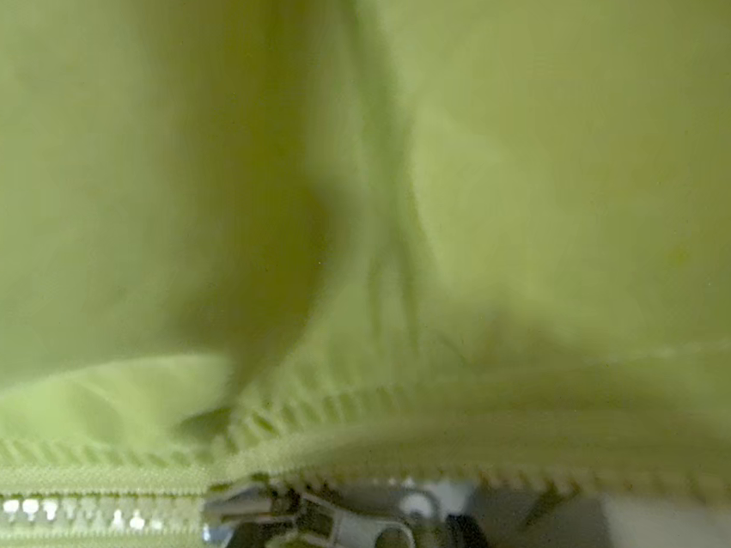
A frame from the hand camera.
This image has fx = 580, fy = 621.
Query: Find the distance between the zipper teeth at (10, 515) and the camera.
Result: 10.5 centimetres.
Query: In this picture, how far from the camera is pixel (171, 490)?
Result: 10.2 centimetres.
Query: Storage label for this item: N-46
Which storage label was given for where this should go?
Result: The storage label given is N-46.
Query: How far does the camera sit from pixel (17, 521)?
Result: 10.5 centimetres.
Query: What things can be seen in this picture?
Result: There is folded yellow-green fabric, a zipper with shiny teeth, and a metal zipper slider.
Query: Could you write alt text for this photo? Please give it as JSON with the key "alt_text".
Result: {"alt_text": "Blurry close-up of yellow-green fabric with a partly open zipper and a metal slider along the bottom edge"}
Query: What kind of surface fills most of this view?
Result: Wrinkled yellow-green fabric
